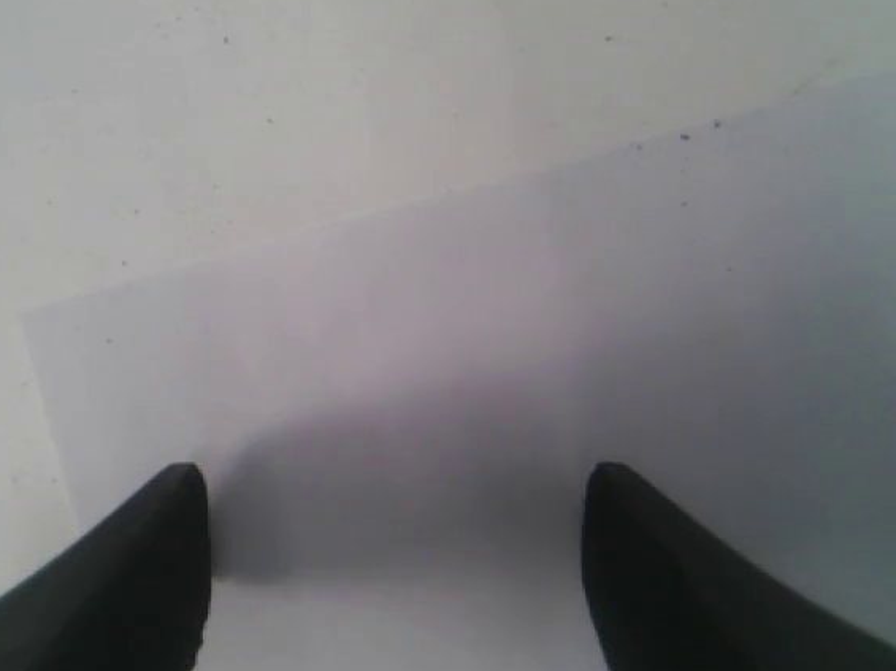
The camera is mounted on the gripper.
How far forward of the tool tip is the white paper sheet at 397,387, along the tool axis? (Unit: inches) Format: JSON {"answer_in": 0.6}
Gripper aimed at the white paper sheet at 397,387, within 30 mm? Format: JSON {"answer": true}
